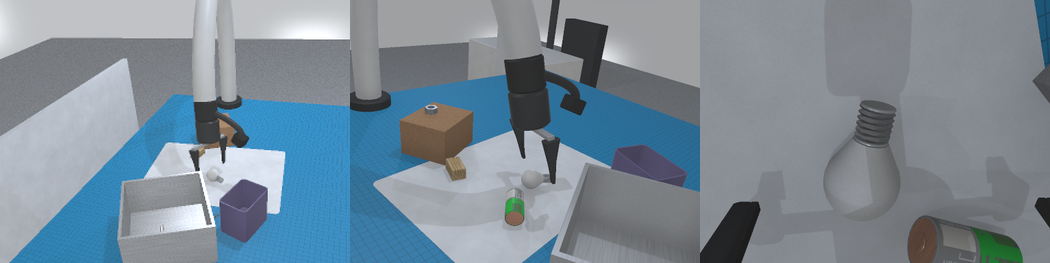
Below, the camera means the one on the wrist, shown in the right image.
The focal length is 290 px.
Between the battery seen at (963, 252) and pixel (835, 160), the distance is 7.4 cm.
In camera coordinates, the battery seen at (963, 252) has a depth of 13.2 cm.
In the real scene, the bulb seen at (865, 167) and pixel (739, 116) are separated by 5.4 cm, point to point.
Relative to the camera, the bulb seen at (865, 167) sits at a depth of 10.2 cm.
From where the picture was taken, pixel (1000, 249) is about 14.2 cm away.
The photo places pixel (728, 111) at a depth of 11.0 cm.
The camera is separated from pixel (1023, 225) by 16.9 cm.
